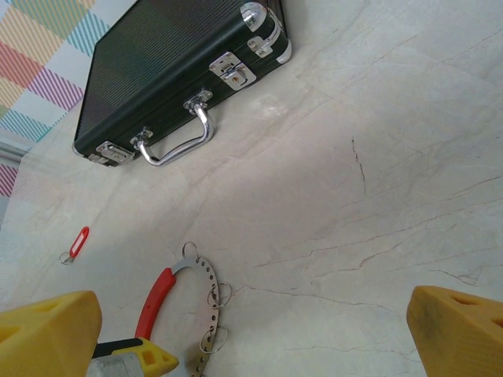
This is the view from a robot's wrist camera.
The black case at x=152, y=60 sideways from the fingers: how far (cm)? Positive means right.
-10.3

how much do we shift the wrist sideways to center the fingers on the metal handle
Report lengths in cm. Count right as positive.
-5.2

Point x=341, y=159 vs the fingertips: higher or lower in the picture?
higher

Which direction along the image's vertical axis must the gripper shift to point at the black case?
up

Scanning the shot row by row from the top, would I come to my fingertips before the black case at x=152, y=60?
no

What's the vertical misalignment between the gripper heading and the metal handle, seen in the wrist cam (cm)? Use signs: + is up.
+1.1

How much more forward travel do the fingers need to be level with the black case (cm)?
28.2

